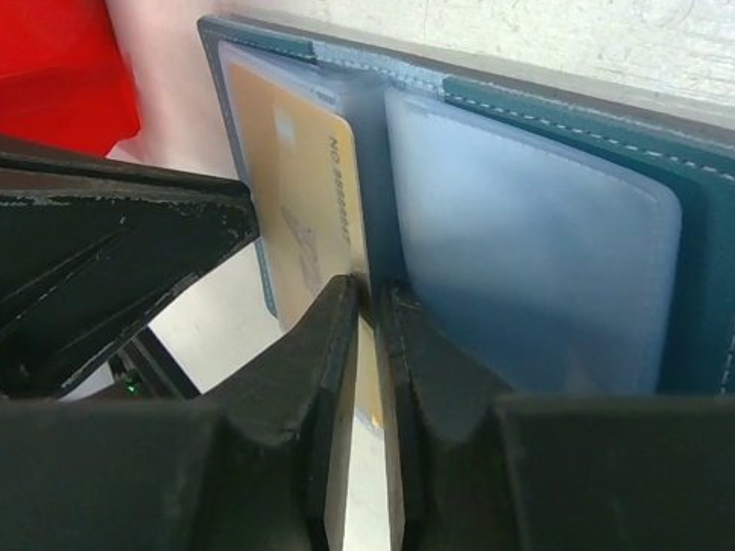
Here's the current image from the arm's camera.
> How far forward along the gripper's pointing direction does the gold credit card at (298, 140) sit relative to the gripper's fingertips in cm?
2.8
> how far is the card holder at (732, 185) away from the gripper tips
Report lengths in cm.
8.4
> Is the gold credit card at (298, 140) on the gripper's right or left side?
left
